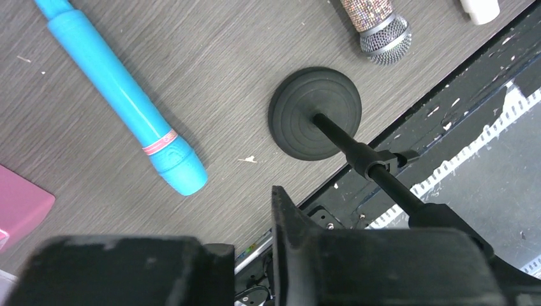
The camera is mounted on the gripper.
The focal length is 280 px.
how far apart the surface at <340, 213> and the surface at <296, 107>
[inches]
7.3 inches

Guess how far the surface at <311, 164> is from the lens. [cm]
36.6 centimeters

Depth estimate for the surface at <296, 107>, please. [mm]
309 millimeters

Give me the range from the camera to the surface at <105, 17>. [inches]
10.2 inches

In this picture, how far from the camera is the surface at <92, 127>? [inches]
11.7 inches

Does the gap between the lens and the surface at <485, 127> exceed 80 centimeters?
no

